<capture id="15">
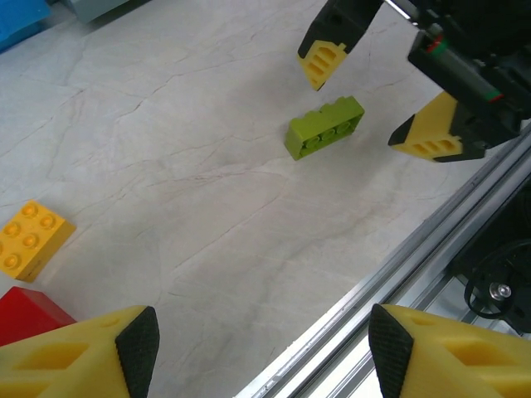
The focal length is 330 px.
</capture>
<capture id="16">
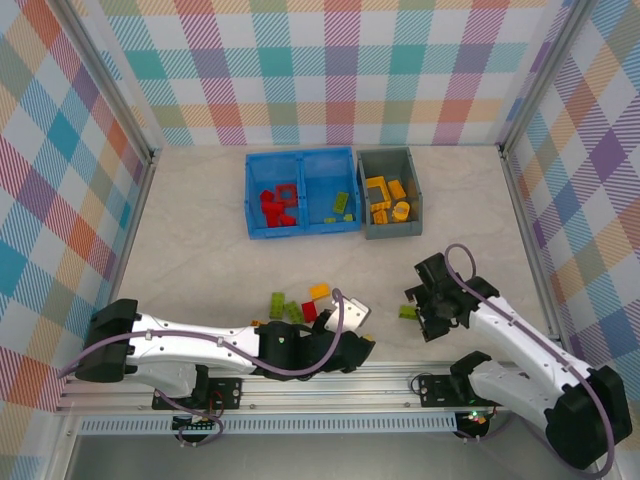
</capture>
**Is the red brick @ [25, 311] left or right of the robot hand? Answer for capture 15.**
left

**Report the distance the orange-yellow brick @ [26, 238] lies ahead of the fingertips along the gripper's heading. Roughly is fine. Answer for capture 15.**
12 cm

